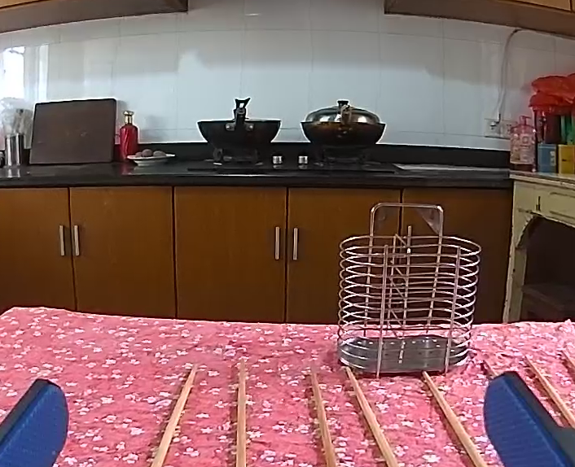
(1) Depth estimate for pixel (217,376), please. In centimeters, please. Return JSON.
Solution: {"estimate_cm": 48.6}
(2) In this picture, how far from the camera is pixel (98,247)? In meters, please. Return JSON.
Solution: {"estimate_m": 1.639}
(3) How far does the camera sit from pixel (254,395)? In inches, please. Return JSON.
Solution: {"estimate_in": 17.6}
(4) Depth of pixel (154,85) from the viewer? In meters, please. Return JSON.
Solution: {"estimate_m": 2.088}
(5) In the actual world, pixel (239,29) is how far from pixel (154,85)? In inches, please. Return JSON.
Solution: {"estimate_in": 17.6}
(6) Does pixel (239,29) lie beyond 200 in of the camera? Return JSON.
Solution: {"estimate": false}
